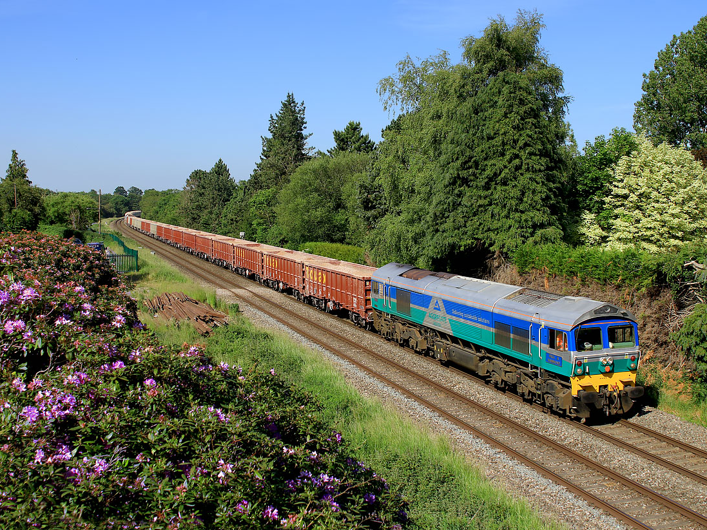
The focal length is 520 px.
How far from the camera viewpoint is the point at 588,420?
13226 mm

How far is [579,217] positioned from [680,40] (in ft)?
90.0

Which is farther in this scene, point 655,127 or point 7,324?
point 655,127

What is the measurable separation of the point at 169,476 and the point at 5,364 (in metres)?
2.97

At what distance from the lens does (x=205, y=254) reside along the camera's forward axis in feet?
173

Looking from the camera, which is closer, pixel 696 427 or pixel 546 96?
pixel 696 427

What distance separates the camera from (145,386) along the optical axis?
240 inches

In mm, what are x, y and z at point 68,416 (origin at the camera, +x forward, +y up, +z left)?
(5376, -1570, 2941)

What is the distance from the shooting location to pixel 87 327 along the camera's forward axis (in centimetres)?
780

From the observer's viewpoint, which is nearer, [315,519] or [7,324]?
[315,519]

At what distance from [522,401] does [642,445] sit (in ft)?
11.2

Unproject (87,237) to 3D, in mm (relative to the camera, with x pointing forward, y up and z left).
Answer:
(57466, 3074, 29388)

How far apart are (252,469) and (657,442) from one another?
425 inches

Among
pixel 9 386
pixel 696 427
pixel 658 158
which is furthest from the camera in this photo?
pixel 658 158

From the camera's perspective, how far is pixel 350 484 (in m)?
6.39

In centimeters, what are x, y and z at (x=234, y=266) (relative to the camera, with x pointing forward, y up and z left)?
(4327, -15, 995)

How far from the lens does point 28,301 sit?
291 inches

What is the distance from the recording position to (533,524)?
324 inches

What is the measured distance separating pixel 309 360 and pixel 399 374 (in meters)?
3.14

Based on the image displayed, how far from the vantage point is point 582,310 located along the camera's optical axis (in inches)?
506

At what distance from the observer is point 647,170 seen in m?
24.9

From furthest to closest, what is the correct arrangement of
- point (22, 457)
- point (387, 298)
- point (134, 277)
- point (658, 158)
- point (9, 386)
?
point (134, 277) > point (658, 158) > point (387, 298) > point (9, 386) > point (22, 457)

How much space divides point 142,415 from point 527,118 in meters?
22.8
